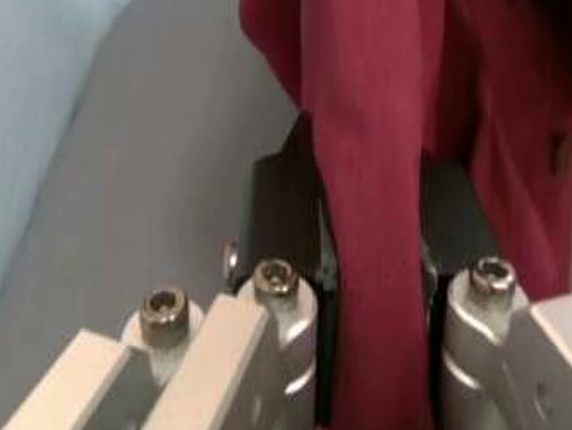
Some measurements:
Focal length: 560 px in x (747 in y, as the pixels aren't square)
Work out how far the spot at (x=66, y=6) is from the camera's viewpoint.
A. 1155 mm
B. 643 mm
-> B.
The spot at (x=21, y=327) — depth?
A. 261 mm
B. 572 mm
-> B.
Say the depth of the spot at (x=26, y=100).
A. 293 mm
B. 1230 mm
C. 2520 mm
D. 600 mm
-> D.
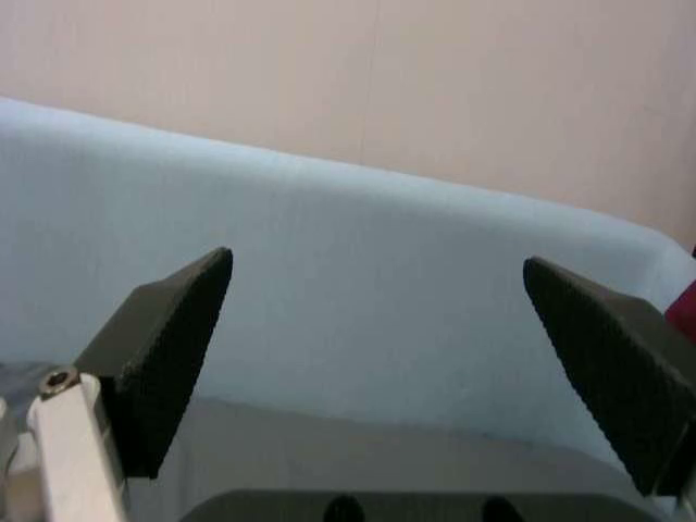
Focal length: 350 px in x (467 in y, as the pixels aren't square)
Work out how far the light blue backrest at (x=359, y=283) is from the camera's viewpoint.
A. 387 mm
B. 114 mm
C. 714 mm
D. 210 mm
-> A.
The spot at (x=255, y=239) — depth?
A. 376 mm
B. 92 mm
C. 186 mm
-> A.
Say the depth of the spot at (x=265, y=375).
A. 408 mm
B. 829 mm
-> A.
